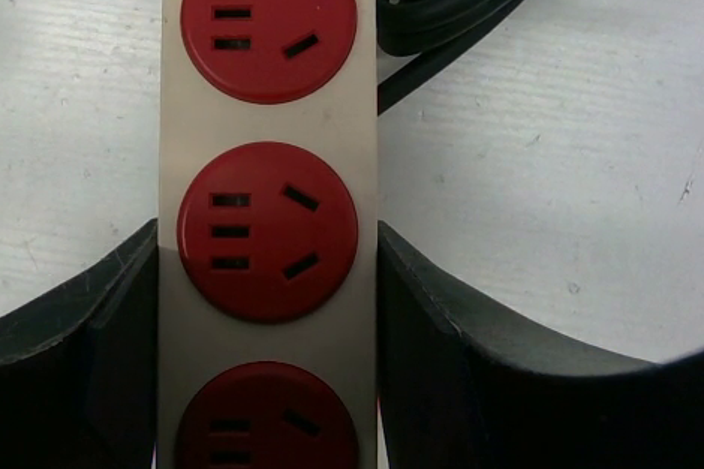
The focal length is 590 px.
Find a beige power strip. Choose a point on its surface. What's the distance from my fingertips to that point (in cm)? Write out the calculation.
Where the fingertips would meet: at (270, 234), depth ≈ 14.9 cm
Beige power strip: at (268, 300), depth ≈ 11.9 cm
Forward = object depth - fingertip depth = 11.9 - 14.9 = -3.0 cm
Right of the fingertips ≈ 0.0 cm
Down from the fingertips ≈ 1.0 cm
Distance = sqrt(forward^2 + right^2 + down^2) = sqrt((-3.0)^2 + 0.0^2 + 1.0^2) = 3.2 cm
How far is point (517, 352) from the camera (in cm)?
6.7
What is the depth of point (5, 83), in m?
0.193
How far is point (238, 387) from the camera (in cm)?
11.9
